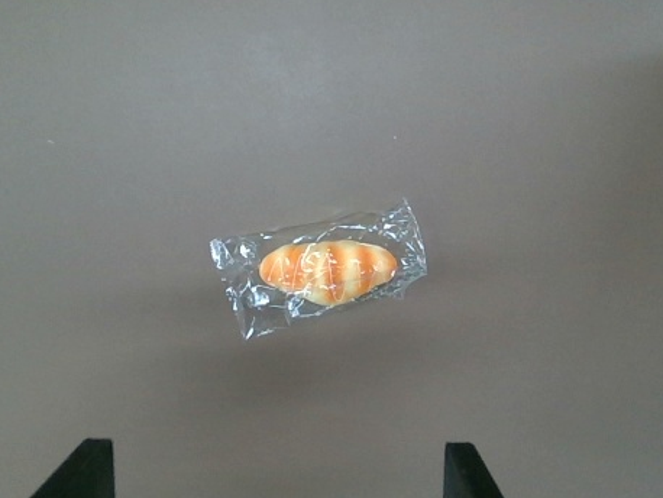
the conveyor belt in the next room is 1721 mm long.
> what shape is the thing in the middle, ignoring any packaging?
a long oval with tapered ends
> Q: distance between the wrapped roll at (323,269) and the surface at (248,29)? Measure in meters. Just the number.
0.234
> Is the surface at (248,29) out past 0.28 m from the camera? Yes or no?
Yes
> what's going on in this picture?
a small orange and cream bread roll, or something that looks like one, is lying in a clear plastic wrapper on a plain grey surface, with dark gripper tips at the bottom.
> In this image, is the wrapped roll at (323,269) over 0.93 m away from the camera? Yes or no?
No
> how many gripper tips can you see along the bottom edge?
there are two of them.
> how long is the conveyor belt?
1721 mm
